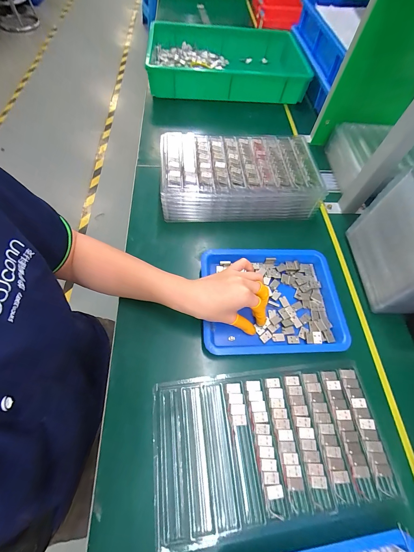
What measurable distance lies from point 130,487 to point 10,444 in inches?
6.44

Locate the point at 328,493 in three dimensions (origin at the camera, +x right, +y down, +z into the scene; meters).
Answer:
(0.143, 0.255, 0.286)

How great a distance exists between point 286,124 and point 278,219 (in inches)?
16.76

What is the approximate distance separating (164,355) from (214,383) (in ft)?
0.28

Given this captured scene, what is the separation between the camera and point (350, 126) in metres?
0.53

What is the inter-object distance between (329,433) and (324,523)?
0.292ft

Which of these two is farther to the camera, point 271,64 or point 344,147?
point 271,64

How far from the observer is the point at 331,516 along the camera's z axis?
278 mm

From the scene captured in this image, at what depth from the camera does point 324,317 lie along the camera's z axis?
0.38m

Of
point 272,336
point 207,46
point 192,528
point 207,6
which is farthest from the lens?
point 207,6

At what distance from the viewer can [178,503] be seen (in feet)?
0.91

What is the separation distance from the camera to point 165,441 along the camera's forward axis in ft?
1.00

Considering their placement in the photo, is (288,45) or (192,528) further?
(288,45)

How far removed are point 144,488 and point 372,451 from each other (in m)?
0.29

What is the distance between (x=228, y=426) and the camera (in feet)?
1.02

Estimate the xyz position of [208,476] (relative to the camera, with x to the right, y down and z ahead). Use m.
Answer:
(0.002, 0.240, 0.291)

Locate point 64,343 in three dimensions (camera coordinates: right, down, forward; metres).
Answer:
(-0.161, 0.076, 0.274)

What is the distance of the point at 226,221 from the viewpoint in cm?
47.6

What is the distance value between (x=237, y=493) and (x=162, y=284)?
0.26 m

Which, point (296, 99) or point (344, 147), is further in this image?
point (296, 99)

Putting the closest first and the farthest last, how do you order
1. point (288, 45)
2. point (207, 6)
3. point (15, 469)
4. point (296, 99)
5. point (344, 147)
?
point (15, 469) < point (344, 147) < point (296, 99) < point (288, 45) < point (207, 6)

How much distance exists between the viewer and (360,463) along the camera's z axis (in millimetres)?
301

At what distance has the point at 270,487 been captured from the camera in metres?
0.28
